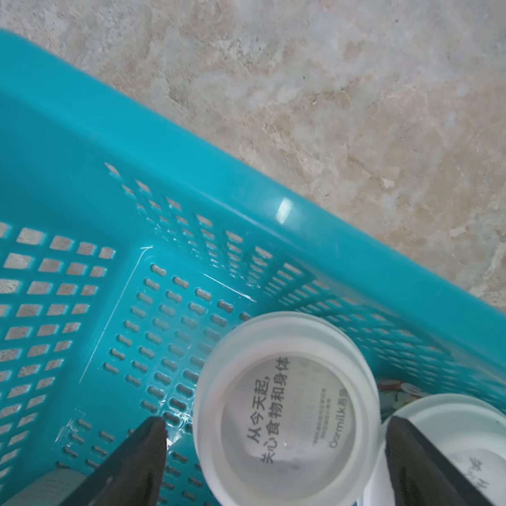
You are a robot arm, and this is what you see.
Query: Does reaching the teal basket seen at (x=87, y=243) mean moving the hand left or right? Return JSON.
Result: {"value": "left"}
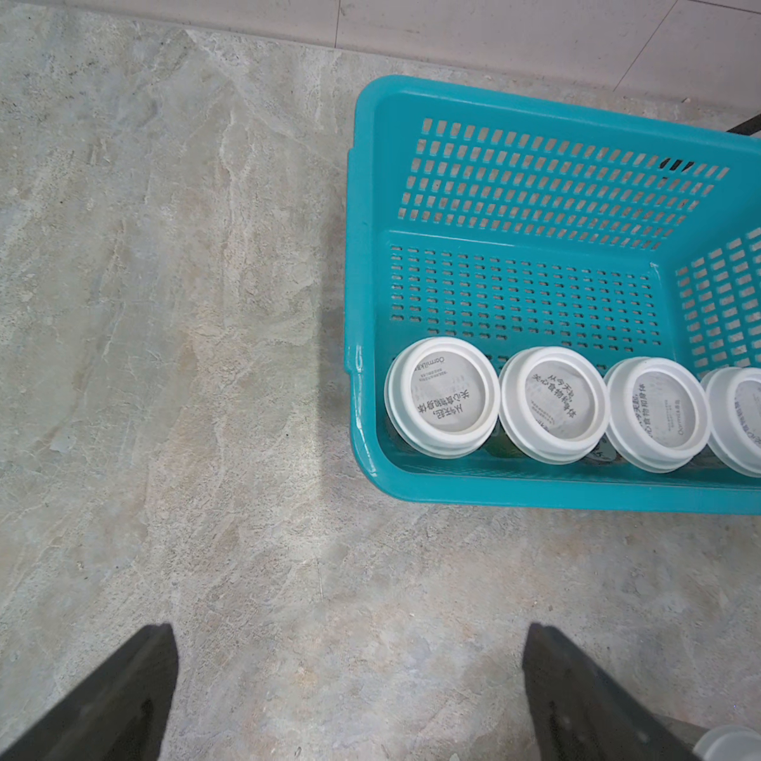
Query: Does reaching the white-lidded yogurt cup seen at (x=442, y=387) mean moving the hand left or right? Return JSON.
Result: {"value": "right"}
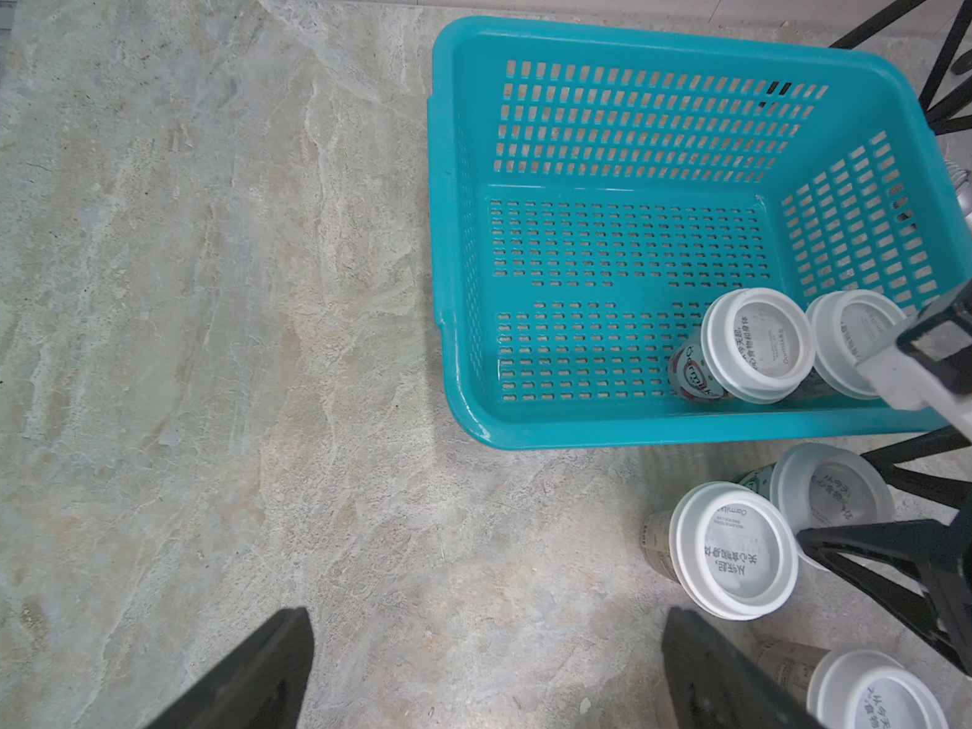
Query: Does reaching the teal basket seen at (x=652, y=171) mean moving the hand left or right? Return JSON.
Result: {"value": "right"}
